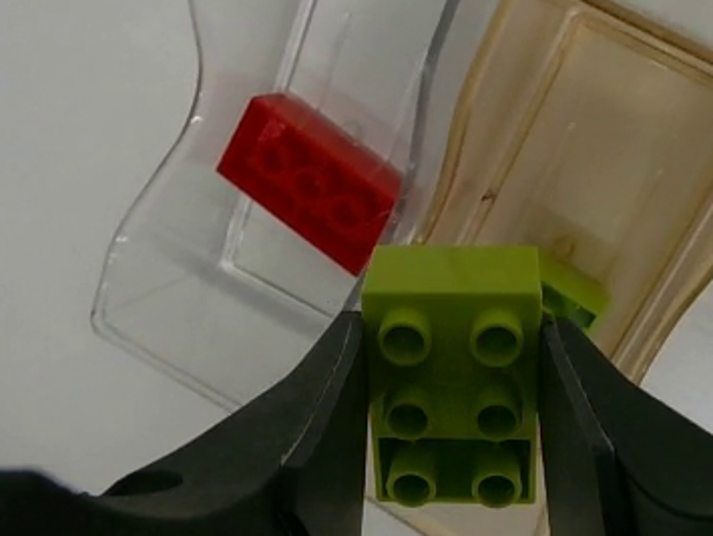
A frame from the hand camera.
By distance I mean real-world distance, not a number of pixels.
[request] Measure the straight-line distance from the spot at pixel (274, 29) to the spot at pixel (605, 324).
[reply] approximately 0.157 m
[request] How far is the spot at pixel (274, 29) from where the picture was taken?
[reply] approximately 0.285 m
[request] The spot at pixel (167, 348) or the spot at pixel (673, 310): which one is farther away from the camera?
[reply] the spot at pixel (167, 348)
[request] Has the spot at pixel (53, 462) got more than 0.2 m of space between it and the camera?
[reply] yes
[request] Quick sanity check: the spot at pixel (308, 217) more than 0.6 m out from the camera?
[reply] no
[request] how far away is the spot at pixel (611, 474) from the camera in this shot
[reply] approximately 0.077 m
[request] please estimate depth for the spot at pixel (605, 324)
[reply] approximately 0.263 m
